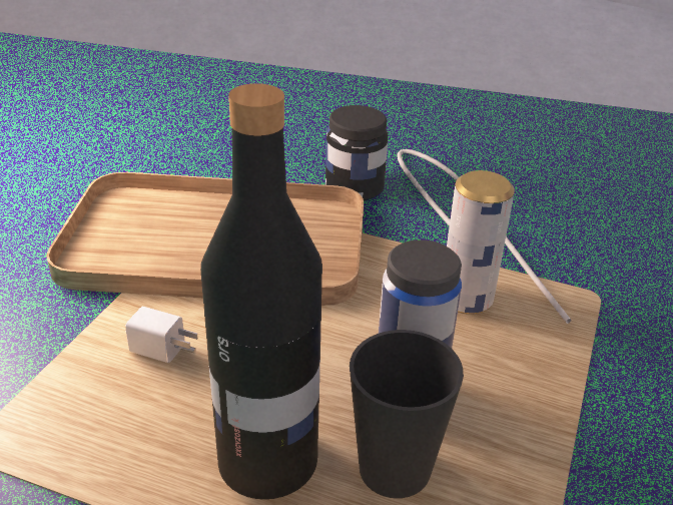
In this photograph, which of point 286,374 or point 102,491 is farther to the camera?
point 102,491

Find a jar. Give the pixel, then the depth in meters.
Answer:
[357,149], 0.867 meters

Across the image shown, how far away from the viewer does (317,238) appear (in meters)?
0.840

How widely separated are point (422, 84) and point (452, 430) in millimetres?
696

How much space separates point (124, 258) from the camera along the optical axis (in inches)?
31.57

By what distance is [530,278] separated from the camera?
79.9cm

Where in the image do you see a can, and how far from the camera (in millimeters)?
[480,234], 690 millimeters

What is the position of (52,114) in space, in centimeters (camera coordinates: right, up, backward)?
(-38.0, 18.4, -106.6)

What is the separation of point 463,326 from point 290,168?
0.342m

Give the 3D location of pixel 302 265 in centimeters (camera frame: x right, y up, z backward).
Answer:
(-2.0, -0.8, -47.2)

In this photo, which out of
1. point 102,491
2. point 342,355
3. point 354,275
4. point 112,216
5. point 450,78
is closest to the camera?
point 102,491

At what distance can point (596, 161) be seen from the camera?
1.013 metres

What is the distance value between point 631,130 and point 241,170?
81.6cm

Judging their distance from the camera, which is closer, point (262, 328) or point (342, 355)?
point (262, 328)

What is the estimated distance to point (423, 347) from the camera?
0.567 m

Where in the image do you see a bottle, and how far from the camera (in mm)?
(262, 313), 469 mm

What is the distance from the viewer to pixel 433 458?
558 millimetres

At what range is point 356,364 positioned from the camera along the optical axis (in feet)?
1.792

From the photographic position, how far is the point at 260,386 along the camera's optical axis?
504 mm

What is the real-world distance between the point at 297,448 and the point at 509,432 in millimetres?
185
